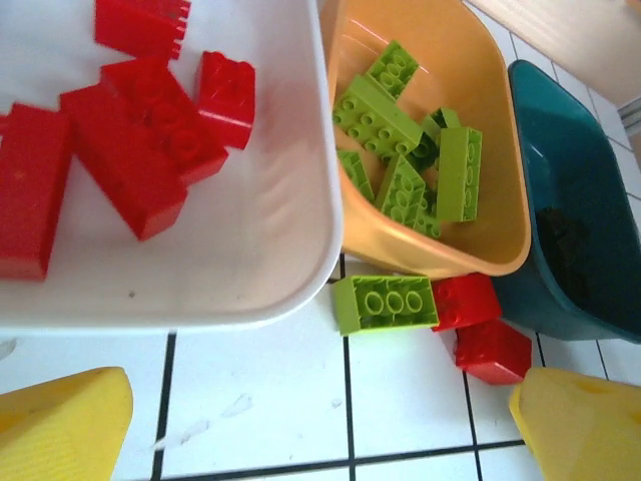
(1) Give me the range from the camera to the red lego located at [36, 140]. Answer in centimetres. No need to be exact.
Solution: Somewhere near 15 cm.
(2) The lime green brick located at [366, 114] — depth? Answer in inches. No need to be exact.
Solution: 11 in.
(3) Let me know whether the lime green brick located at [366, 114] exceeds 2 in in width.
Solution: no
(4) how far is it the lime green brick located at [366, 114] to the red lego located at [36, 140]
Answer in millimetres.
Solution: The distance is about 191 mm.
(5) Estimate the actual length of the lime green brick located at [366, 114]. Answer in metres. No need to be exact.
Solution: Maybe 0.06 m.
